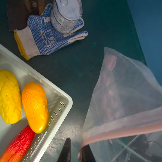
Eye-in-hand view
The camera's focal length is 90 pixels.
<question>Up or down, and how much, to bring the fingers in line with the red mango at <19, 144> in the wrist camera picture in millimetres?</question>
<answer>Seen from the wrist camera, the red mango at <19, 144> sits off the gripper axis vertically, at 112 mm down.</answer>
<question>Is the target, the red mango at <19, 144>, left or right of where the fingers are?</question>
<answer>Relative to the end effector, the red mango at <19, 144> falls on the left.</answer>
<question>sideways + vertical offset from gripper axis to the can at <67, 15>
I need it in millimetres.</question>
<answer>The alignment correction needed for the can at <67, 15> in the gripper's frame is 20 mm to the left and 135 mm up.</answer>
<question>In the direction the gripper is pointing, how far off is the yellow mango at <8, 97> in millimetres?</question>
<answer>Ignoring sideways offset, the yellow mango at <8, 97> is ahead of the fingertips along the approach axis by 108 mm.</answer>
